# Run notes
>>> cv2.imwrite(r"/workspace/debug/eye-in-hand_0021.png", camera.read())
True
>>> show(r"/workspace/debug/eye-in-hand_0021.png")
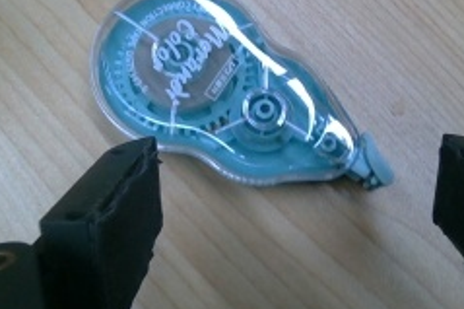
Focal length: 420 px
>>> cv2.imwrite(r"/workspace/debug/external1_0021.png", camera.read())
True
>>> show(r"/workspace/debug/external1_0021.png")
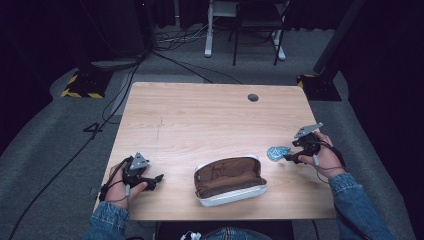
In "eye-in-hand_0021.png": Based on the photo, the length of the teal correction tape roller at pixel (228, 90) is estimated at 75 millimeters.
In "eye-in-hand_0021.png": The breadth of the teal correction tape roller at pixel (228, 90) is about 41 millimeters.
